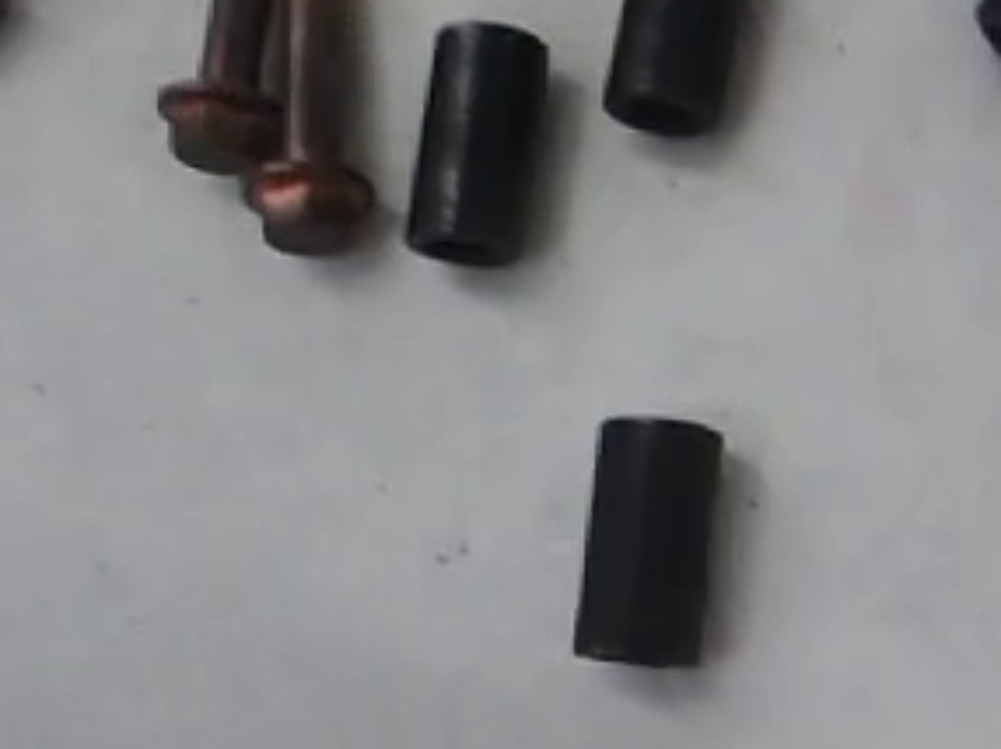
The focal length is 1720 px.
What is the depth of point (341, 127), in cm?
27.7
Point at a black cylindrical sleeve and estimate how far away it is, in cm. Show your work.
Position in the image: (656, 537)
Endpoints: (637, 663), (666, 419)
Size in pixels = sqrt((666 - 637)**2 + (663 - 419)**2) = 246 px
Actual size ~ 3.4 cm
Depth = focal length * actual size / size in pixels = 1720 * 3.4 / 246 = 23.8 cm
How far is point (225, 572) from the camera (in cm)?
26.8
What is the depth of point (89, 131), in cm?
29.1
